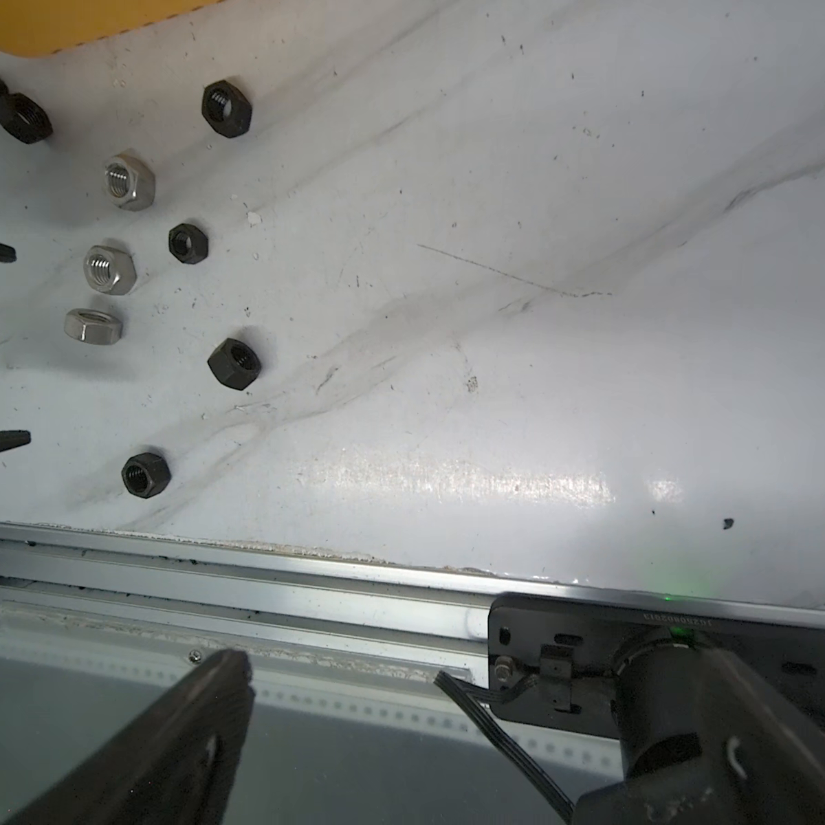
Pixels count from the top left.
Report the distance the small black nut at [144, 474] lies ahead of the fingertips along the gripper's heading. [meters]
~0.18m

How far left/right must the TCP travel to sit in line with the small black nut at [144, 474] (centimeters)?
Left 21cm

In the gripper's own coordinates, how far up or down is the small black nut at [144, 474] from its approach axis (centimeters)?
Down 8cm

